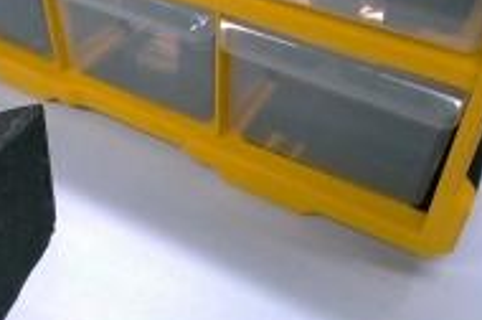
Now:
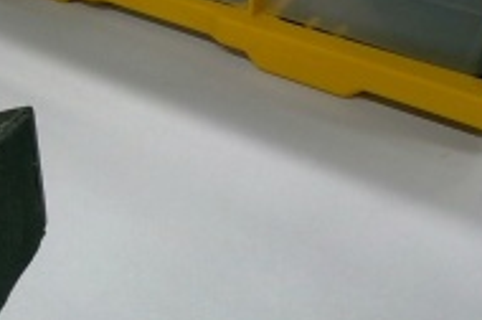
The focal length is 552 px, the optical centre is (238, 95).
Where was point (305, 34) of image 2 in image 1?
[264, 157]
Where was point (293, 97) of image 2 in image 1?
[254, 216]
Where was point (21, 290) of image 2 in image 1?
out of view
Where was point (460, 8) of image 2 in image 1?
[397, 155]
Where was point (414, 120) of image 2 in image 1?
[360, 241]
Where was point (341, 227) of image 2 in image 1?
out of view
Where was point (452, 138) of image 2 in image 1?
[391, 261]
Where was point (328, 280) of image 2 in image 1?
out of view
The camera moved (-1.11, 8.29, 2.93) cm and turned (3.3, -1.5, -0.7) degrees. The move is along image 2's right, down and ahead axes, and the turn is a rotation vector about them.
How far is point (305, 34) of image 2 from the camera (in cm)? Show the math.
In image 1: (264, 157)
Lens distortion: small
With the camera's turn undone = (264, 157) rotated by (-3.3, 1.5, 0.7) degrees = (278, 190)
Disparity in y = 190 - 34 = 156 px
Pixels from centre = 190 - 95 = 95 px
Depth = (focal length · move down - pixels from centre · move ahead) / disparity = (552 · 8.29 - 95 · 2.93) / 156 = (4576.08 - 278.35) / 156 = 4297.73 / 156 = 27.5 cm
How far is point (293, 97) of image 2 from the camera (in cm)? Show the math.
In image 1: (254, 216)
Lens distortion: small
With the camera's turn undone = (254, 216) rotated by (-3.3, 1.5, 0.7) degrees = (267, 250)
Disparity in y = 250 - 97 = 153 px
Pixels from centre = 250 - 95 = 155 px
Depth = (focal length · move down - pixels from centre · move ahead) / disparity = (552 · 8.29 - 155 · 2.93) / 153 = (4576.08 - 454.15) / 153 = 4121.93 / 153 = 26.9 cm
